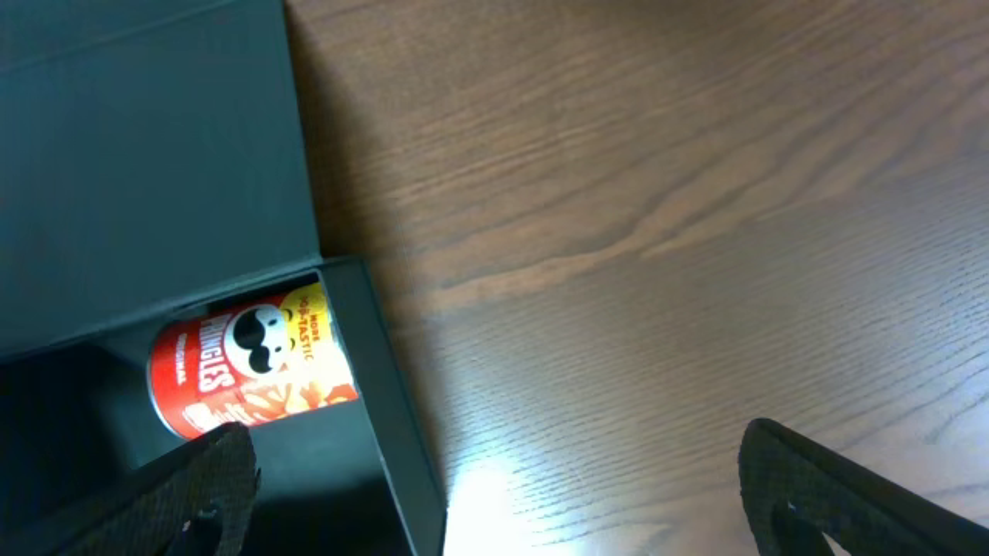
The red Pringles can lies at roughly 24.7 cm from the camera.
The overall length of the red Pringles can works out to 9.7 cm.
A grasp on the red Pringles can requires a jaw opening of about 6.2 cm.
